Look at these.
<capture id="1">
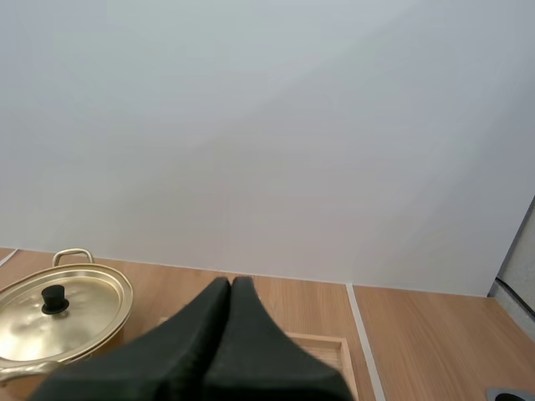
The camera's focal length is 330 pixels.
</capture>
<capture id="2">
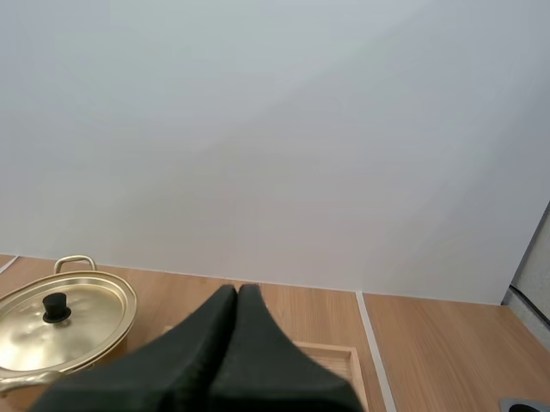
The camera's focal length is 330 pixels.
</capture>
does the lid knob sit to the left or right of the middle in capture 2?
left
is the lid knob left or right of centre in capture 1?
left
